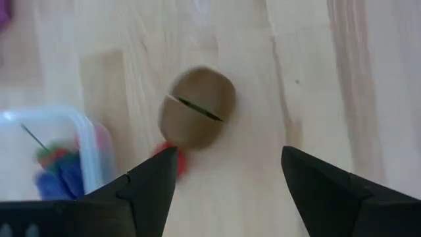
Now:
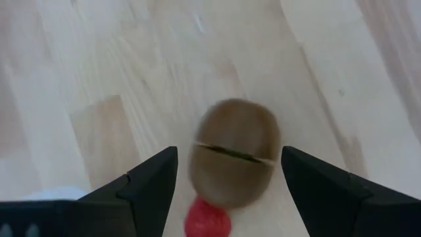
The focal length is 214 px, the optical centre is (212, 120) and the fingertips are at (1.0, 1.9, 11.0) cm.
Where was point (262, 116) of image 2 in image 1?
[224, 85]
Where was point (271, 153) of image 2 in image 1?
[225, 113]
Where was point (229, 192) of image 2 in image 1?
[189, 137]
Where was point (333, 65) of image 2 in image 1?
[296, 58]
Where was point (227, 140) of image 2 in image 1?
[193, 97]
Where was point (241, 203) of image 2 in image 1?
[197, 147]
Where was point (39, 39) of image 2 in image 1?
out of view
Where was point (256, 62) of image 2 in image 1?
[234, 43]
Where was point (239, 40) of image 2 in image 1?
[226, 23]
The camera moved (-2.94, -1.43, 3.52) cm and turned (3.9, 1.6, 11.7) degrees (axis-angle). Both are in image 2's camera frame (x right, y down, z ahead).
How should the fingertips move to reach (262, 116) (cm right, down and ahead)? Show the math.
Match in image 1: (224, 85)
Lens distortion: small
With the camera's turn undone = (224, 85) rotated by (-3.9, -1.6, -11.7) degrees = (212, 99)
Parallax in x = 212 - 262 = -50 px
Pixels from centre = 212 - 212 = 0 px
Depth = (focal length * move right - pixels from centre * move ahead) / parallax = (214 * (-2.94) - 0 * 3.52) / (-50) = (-629.16 - 0) / (-50) = -629.16 / (-50) = 12.6 cm
Right of the camera = (x - centre x) * depth / focal length = (262 - 212) * 12.6 / 214 = 2.9 cm
Down from the camera = (y - centre y) * depth / focal length = (116 - 120) * 12.6 / 214 = -0.2 cm
From the fingertips = (right, down, depth) - fingertips = (2.9, -0.2, 12.6) - (1.0, 1.9, 11.0) = (1.9, -2.1, 1.6) cm
Would the fingertips close on that exact spot? no
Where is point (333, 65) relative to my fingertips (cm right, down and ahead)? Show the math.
Match in image 1: (296, 58)
Lens distortion: small
With the camera's turn undone = (296, 58) rotated by (-3.9, -1.6, -11.7) degrees = (275, 59)
Parallax in x = 275 - 333 = -58 px
Pixels from centre = 275 - 212 = 63 px
Depth = (focal length * move right - pixels from centre * move ahead) / parallax = (214 * (-2.94) - 63 * 3.52) / (-58) = (-629.16 - 221.76) / (-58) = -850.92 / (-58) = 14.7 cm
Right of the camera ~ 8.5 cm
Down from the camera ~ -3.8 cm
From the fingertips = (right, down, depth) - fingertips = (8.5, -3.8, 14.7) - (1.0, 1.9, 11.0) = (7.5, -5.7, 3.7) cm
Would the fingertips close on that exact spot? no
